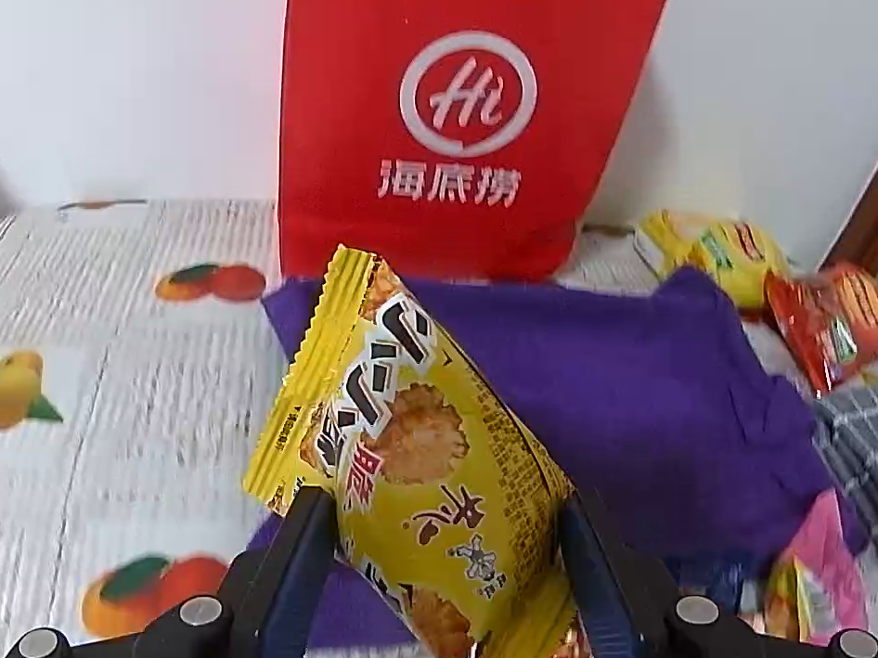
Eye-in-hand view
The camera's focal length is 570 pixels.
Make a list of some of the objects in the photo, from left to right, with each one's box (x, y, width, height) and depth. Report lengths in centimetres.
purple cloth: [247, 515, 168, 135]; 22.0 cm
purple cloth: [263, 269, 574, 302]; 37.5 cm

